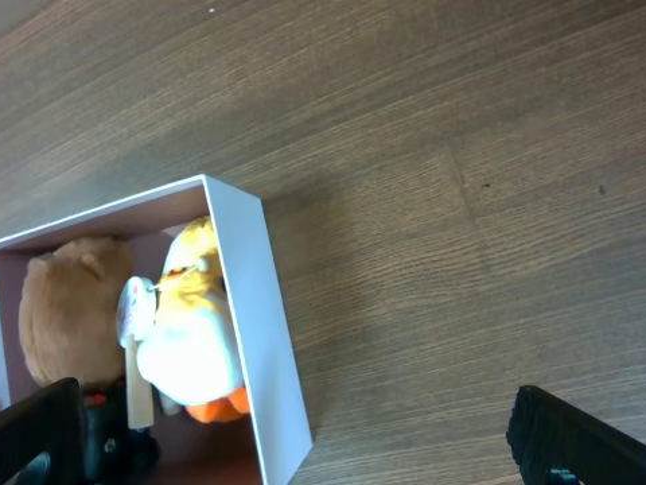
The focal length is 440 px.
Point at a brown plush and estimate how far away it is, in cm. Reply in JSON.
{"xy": [77, 276], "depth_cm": 29.7}
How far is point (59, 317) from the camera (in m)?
0.284
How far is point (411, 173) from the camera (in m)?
0.316
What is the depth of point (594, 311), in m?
0.278
